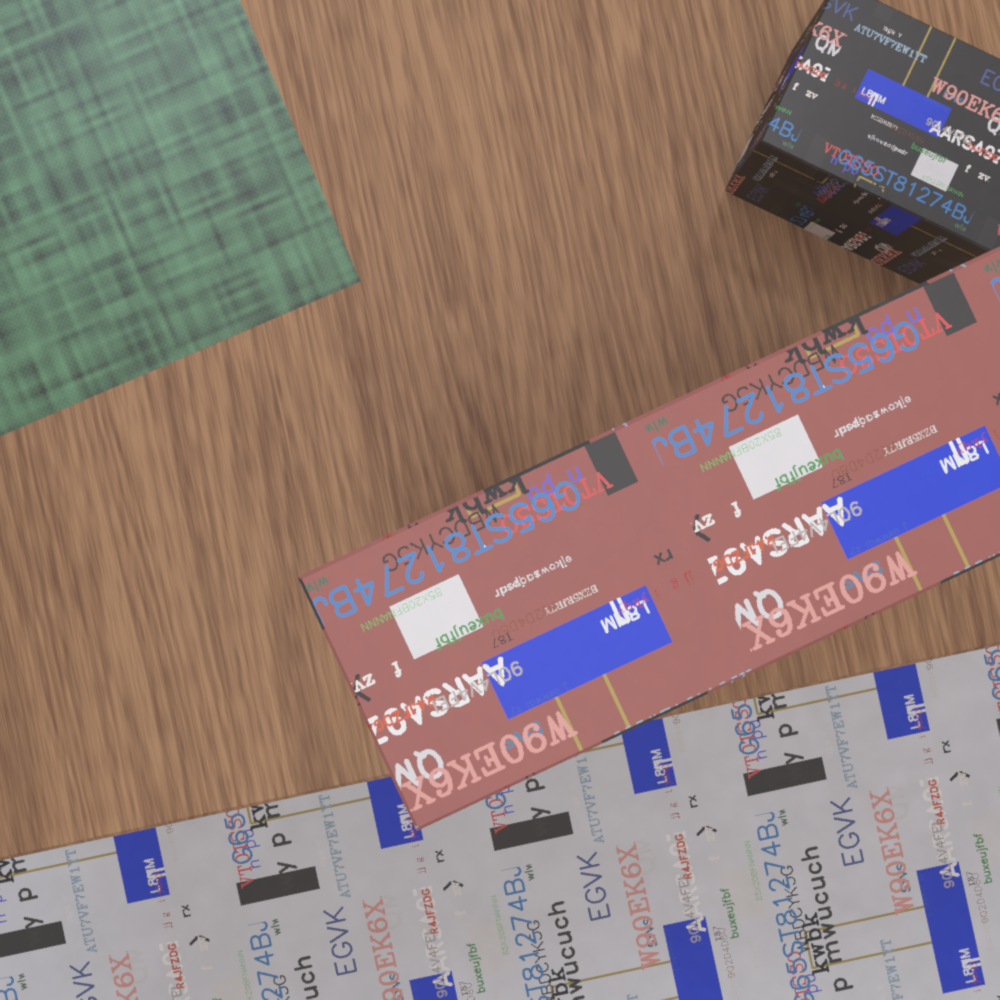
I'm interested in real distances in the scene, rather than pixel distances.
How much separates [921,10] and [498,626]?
1.345ft

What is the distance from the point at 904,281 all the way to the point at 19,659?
437 millimetres

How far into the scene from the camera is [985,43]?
0.473 m

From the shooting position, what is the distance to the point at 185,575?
47.2 cm

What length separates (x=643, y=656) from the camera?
0.691ft

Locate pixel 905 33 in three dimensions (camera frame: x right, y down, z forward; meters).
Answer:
(0.159, -0.183, 0.408)

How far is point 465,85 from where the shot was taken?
473 millimetres

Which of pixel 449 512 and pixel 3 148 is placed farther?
pixel 3 148

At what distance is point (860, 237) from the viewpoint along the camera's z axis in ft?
1.483

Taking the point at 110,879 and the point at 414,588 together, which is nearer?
the point at 414,588

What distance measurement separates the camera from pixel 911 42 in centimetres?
40.8

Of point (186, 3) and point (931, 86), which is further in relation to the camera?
point (186, 3)

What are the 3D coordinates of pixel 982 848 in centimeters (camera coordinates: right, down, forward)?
(57.0, 41.2, 122.7)

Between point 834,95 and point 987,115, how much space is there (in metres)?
0.061

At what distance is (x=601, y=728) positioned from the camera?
0.691 feet

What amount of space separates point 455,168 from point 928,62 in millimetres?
201

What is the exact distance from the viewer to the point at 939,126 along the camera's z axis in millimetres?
408
